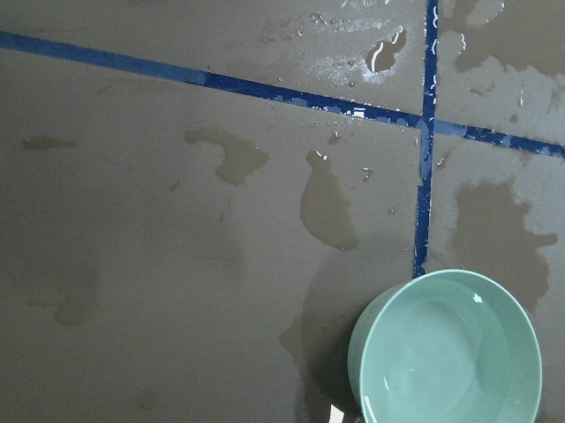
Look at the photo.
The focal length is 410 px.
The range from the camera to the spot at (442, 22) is 28.6 cm.
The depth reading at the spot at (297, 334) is 24.8 cm.
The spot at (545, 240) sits 30.0 cm from the camera.
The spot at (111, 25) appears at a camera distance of 23.0 cm.
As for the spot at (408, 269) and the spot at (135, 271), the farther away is the spot at (408, 269).
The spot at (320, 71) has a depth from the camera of 26.1 cm.
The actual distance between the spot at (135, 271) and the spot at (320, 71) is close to 16.5 cm.
